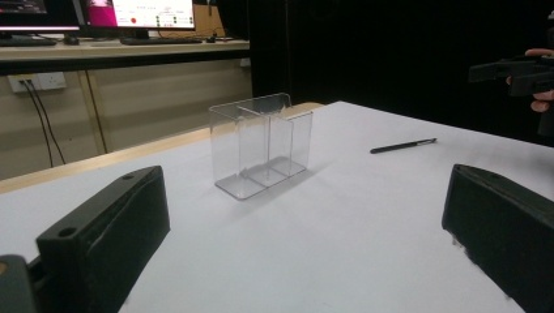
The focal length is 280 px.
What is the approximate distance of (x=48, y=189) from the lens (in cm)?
34.4

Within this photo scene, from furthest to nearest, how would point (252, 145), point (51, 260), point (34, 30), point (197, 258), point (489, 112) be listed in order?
point (34, 30)
point (489, 112)
point (252, 145)
point (197, 258)
point (51, 260)

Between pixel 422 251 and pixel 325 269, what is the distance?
0.100m

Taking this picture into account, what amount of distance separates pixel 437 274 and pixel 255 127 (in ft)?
0.722

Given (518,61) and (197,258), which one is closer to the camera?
(197,258)

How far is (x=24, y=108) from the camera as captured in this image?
1077 mm

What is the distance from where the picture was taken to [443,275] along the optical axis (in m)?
0.241

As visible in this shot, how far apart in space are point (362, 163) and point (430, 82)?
2.905 feet

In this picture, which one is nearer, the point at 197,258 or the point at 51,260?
the point at 51,260

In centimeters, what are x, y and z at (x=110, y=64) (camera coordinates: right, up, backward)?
(-59.5, 33.0, -100.7)

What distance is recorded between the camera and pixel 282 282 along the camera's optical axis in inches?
9.03

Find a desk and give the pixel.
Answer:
[123, 50]

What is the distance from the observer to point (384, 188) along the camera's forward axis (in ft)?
1.215

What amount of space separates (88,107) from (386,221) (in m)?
1.388

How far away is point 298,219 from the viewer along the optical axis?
30.6 cm

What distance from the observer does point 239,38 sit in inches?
80.03

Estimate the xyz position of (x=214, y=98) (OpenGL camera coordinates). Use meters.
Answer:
(-0.392, 0.369, -1.805)

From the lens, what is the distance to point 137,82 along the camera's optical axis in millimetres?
1425
